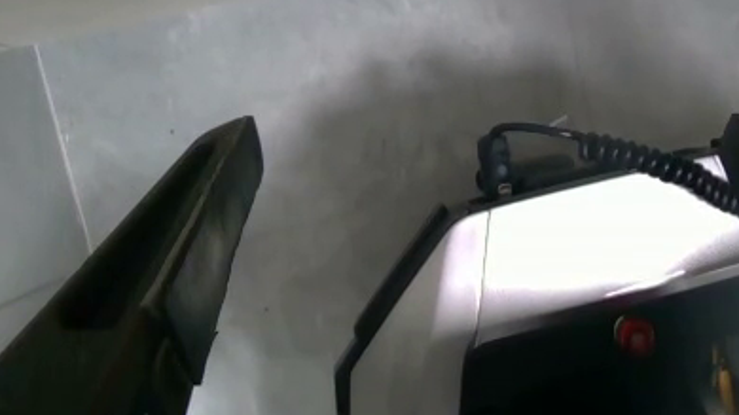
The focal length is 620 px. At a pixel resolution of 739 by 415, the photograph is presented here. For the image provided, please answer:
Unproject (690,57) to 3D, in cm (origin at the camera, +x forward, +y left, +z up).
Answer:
(65.2, -36.5, 17.0)

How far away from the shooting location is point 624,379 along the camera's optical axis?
47.3 centimetres

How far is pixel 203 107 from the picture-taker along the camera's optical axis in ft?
2.196

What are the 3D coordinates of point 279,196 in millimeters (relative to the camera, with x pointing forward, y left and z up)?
(684, 95, 13)

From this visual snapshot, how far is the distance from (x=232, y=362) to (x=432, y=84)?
38.0 centimetres

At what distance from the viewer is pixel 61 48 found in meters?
0.664

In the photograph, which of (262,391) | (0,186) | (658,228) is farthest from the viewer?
(262,391)

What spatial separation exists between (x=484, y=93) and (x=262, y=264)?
0.306 m

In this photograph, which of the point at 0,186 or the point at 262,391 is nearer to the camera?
the point at 0,186

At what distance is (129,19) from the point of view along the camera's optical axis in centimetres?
56.2

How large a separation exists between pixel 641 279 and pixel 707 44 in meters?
0.360

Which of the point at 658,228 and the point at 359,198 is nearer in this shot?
the point at 658,228

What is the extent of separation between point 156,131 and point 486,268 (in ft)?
1.317

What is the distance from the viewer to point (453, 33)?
65.5 centimetres

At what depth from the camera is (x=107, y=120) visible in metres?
0.672

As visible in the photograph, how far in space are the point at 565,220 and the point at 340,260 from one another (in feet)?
1.040

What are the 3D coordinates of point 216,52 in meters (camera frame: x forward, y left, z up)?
(0.661, 0.158, 0.164)

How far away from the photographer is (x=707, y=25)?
646 millimetres

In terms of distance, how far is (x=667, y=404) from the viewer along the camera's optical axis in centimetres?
48.8

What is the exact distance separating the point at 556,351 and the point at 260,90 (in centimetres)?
40.2

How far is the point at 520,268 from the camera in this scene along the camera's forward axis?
44.6 cm

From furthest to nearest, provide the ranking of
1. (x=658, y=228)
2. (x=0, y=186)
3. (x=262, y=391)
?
(x=262, y=391), (x=0, y=186), (x=658, y=228)

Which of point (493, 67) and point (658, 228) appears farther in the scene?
point (493, 67)
